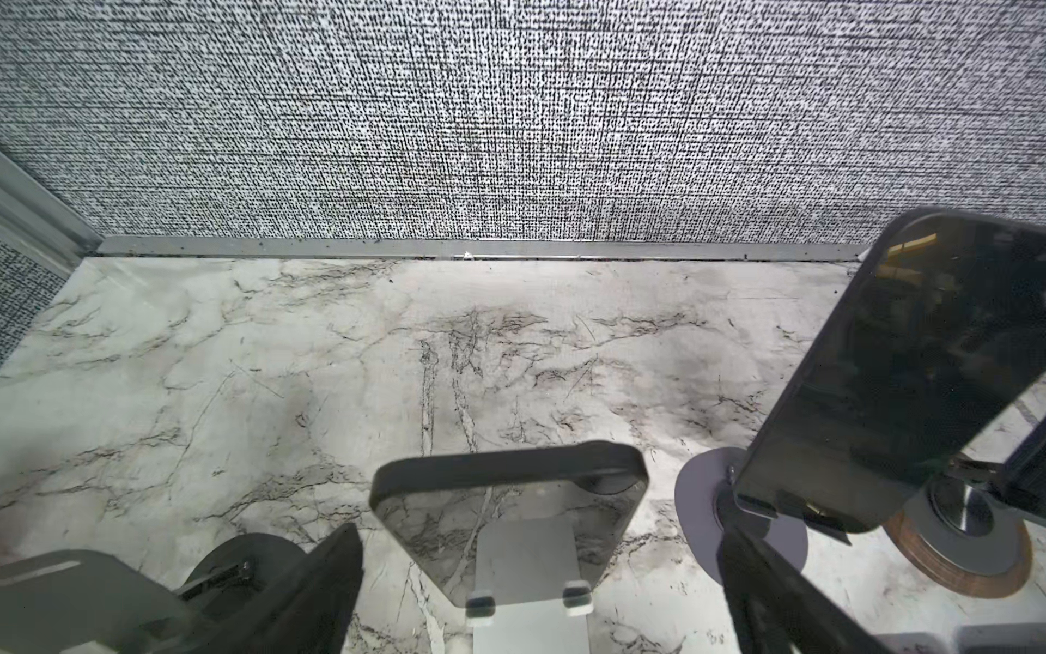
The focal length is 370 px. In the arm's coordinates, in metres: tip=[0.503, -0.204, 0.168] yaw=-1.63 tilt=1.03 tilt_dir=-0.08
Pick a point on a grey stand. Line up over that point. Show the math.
Grey stand: pixel (528, 625)
Spot straight below the gripper: (532, 553)
Error right in the image ≈ 0.002 m
Error up in the image ≈ -0.027 m
Image right, in the arm's axes = (cos(yaw), sin(yaw)) = (cos(-1.63), sin(-1.63)) = (-0.059, -0.998)
Image up, in the arm's axes = (-sin(yaw), cos(yaw)) = (0.998, -0.059)
Move = error right × image right + error up × image up = 0.002 × (-0.059, -0.998) + (-0.027) × (0.998, -0.059) = (-0.027, 0.000) m
Goal = tip + move = (0.503, -0.204) + (-0.027, 0.000) = (0.476, -0.204) m
Distance to move = √((-0.027)² + 0.000²) = 0.027 m
Lined up before the move (within 0.02 m)? 0.027 ≥ 0.02, so no
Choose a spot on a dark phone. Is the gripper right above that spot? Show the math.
Dark phone: pixel (437, 498)
Spot straight below the gripper: (532, 553)
Error right in the image ≈ -0.024 m
Error up in the image ≈ 0.010 m
Image right, in the arm's axes = (cos(yaw), sin(yaw)) = (cos(-1.63), sin(-1.63)) = (-0.059, -0.998)
Image up, in the arm's axes = (-sin(yaw), cos(yaw)) = (0.998, -0.059)
Move = error right × image right + error up × image up = -0.024 × (-0.059, -0.998) + 0.010 × (0.998, -0.059) = (0.011, 0.023) m
Goal = tip + move = (0.503, -0.204) + (0.011, 0.023) = (0.514, -0.181) m
Distance to move = √(0.011² + 0.023²) = 0.025 m
Lined up (within 0.02 m)? 0.025 ≥ 0.02, so no
